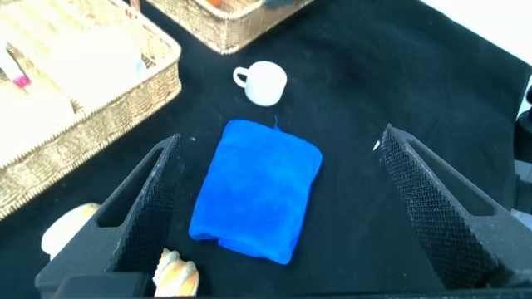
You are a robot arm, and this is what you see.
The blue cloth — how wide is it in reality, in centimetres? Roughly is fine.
11 cm

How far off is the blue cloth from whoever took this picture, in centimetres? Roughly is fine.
29 cm

